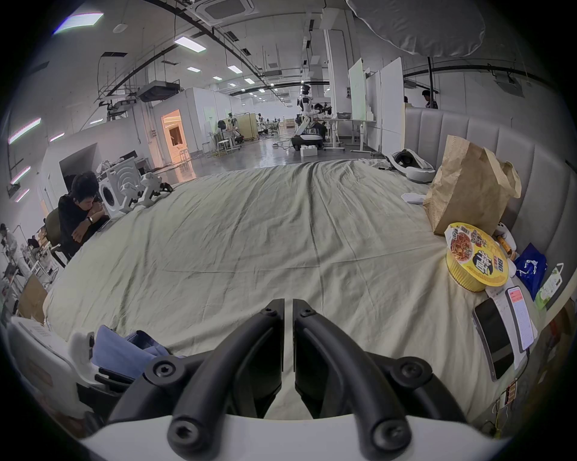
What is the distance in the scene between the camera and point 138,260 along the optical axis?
36.1 centimetres

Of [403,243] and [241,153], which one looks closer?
[403,243]

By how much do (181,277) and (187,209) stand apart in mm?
377

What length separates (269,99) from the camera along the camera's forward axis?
17.602 ft

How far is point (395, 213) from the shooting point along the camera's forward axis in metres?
0.423

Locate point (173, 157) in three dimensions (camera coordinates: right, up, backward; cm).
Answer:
(-468.0, 300.8, -558.8)

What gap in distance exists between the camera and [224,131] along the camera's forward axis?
196.42 inches

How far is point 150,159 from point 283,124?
5464mm

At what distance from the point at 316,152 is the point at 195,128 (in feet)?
16.863

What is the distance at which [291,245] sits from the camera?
14.42 inches

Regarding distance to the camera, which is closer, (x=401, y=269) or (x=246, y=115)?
(x=401, y=269)

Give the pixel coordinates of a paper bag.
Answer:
(468,188)

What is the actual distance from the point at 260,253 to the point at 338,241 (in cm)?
16.8

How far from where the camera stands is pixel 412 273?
262mm

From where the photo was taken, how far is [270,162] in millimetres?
3307

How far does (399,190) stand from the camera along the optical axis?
20.89 inches

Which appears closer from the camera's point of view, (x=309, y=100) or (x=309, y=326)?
(x=309, y=326)

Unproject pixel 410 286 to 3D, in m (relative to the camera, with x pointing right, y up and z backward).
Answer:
(0.215, -0.098, -0.242)
